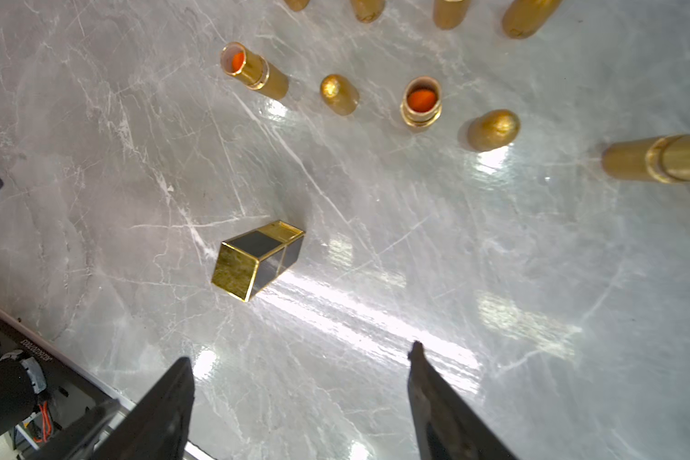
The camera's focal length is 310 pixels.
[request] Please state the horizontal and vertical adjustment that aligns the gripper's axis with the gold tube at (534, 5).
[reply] Go 109 mm right and 99 mm up.
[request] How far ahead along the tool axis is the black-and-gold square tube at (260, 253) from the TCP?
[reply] 70 mm more.
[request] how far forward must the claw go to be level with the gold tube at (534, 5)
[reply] 106 mm along the approach axis.
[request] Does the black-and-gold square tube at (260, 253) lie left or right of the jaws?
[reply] Left, I think.
